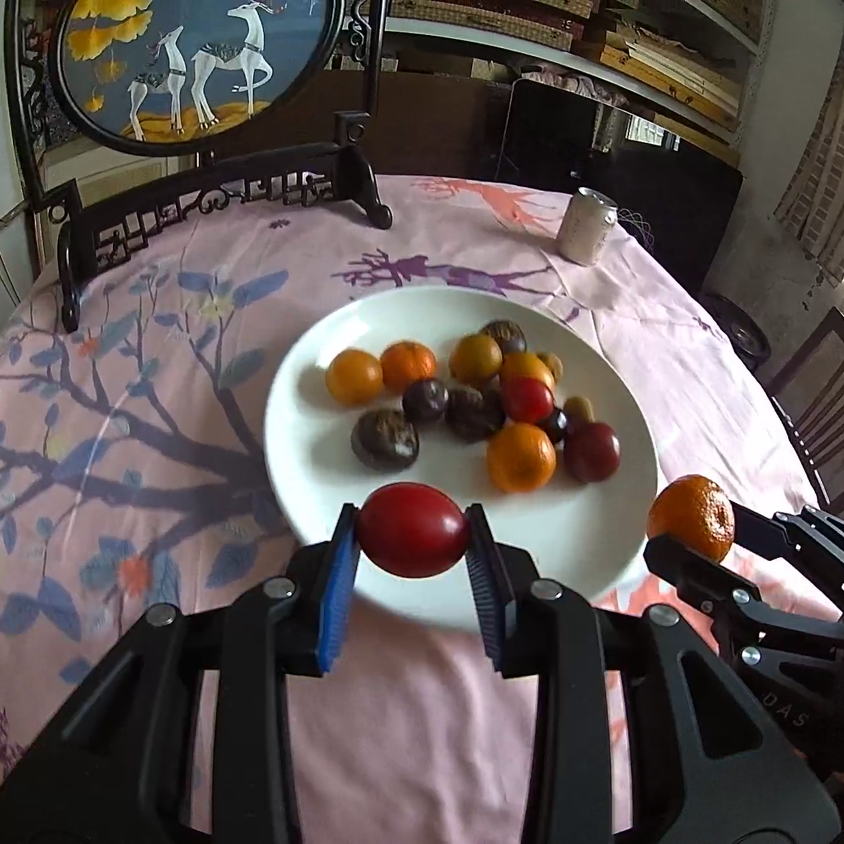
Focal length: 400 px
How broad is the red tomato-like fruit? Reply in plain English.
Around 3.2 cm across.
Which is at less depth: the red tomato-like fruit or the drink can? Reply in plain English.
It looks like the red tomato-like fruit is nearer.
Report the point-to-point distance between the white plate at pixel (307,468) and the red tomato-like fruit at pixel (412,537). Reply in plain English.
Roughly 12.9 cm in a straight line.
